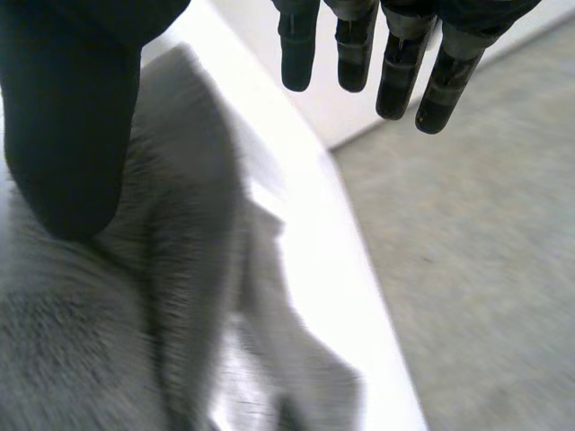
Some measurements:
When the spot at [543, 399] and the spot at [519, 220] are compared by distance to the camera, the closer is the spot at [543, 399].
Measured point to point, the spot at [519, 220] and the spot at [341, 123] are 41.0 cm apart.
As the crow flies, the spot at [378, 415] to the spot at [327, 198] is 36.2 cm.
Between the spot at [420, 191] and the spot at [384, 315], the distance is 25.9 cm.
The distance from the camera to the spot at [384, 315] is 61.7 cm.
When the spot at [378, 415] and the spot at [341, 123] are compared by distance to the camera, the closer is the spot at [378, 415].
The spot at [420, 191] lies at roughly 70.8 cm from the camera.
